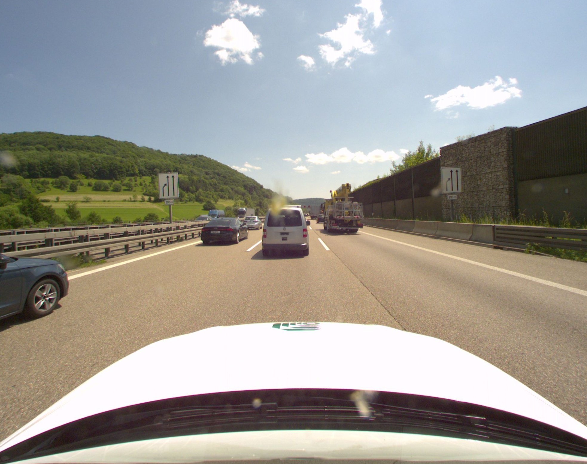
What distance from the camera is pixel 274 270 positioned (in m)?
8.00

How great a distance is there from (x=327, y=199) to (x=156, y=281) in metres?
23.2

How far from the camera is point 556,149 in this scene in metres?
13.6

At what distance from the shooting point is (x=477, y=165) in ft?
58.0

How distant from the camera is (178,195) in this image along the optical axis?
18.0 m

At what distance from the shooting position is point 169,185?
18.0 metres

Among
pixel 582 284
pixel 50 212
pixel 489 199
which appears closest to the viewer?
pixel 582 284

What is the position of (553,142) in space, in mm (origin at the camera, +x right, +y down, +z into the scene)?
(12435, -4227, 13689)

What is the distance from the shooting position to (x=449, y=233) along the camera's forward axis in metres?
16.2

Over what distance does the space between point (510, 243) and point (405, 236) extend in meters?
6.91

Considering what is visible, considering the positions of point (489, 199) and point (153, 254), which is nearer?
point (153, 254)

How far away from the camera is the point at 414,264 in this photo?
848 centimetres

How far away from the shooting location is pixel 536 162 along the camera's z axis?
575 inches

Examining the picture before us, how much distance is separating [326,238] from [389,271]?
10.3 m

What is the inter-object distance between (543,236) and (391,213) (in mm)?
21445

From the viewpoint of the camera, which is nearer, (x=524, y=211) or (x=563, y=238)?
(x=563, y=238)

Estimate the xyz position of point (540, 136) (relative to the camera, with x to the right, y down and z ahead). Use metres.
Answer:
(12.30, -4.74, 14.27)

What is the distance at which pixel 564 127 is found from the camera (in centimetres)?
1315

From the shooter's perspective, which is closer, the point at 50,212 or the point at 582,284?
the point at 582,284

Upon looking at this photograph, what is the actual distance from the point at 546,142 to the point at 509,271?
36.3 ft

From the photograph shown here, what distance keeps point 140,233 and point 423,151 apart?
2834cm

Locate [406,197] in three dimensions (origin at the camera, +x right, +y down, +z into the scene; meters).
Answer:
(10.75, -3.31, 27.61)

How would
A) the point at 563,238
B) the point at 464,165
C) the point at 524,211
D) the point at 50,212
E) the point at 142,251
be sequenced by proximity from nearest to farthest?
the point at 563,238, the point at 142,251, the point at 524,211, the point at 464,165, the point at 50,212
